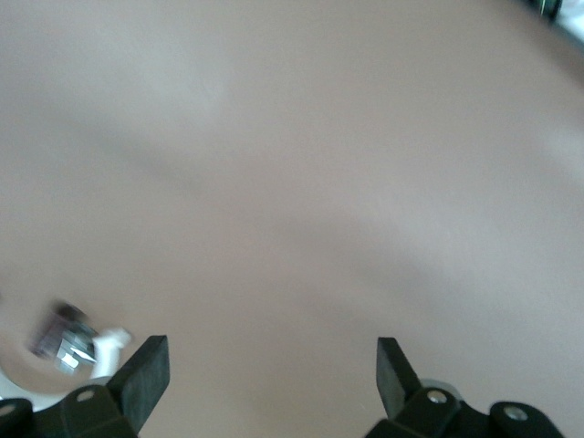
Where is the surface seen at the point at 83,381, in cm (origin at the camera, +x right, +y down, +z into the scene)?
(-26.8, 20.2, 44.5)

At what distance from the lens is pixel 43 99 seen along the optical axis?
383mm

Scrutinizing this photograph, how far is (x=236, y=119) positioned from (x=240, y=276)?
184mm

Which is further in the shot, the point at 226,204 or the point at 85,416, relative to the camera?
the point at 226,204

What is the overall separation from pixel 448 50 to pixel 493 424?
16.10 inches

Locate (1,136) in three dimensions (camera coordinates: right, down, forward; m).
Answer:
(-0.324, -0.096, 0.387)

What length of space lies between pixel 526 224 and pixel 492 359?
187 mm

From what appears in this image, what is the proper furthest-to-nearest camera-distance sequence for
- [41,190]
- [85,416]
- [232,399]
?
[232,399], [41,190], [85,416]

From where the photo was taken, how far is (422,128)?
41.1 cm

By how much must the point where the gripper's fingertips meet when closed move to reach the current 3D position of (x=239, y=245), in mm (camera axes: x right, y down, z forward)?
(-56, -36, 260)

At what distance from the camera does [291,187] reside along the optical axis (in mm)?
415

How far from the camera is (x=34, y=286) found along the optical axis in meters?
0.42

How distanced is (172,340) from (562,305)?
0.51m

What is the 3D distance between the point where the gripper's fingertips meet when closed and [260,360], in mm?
312

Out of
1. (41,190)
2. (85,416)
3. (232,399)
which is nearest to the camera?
(85,416)

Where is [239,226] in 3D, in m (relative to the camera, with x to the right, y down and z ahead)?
(-0.066, 0.005, 0.420)

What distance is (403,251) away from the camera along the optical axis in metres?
0.44

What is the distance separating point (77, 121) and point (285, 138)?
0.23 meters

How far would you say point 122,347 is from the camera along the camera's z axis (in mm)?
435

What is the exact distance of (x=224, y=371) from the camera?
17.82 inches

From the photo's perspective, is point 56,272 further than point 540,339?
No

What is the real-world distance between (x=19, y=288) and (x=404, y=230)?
468 mm

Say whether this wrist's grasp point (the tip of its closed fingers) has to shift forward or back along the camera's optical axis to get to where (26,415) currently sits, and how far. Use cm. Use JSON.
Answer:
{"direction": "back", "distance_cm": 6.3}

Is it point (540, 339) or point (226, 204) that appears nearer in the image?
point (226, 204)

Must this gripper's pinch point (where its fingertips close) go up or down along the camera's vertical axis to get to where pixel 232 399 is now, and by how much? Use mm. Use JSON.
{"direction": "down", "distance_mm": 169}

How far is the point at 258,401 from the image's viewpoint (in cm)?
46.3

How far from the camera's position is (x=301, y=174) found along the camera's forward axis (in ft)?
1.35
